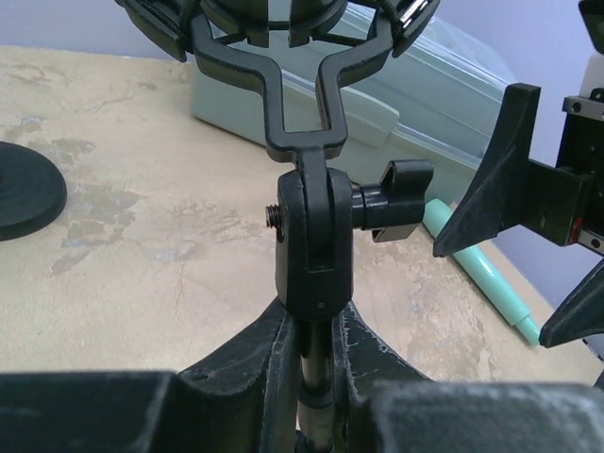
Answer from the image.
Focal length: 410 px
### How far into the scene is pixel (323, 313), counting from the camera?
around 10.5 cm

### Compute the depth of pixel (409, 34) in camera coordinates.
around 10.5 cm

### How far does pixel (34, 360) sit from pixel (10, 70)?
around 35.9 cm

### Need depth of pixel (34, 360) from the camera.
around 29.9 cm

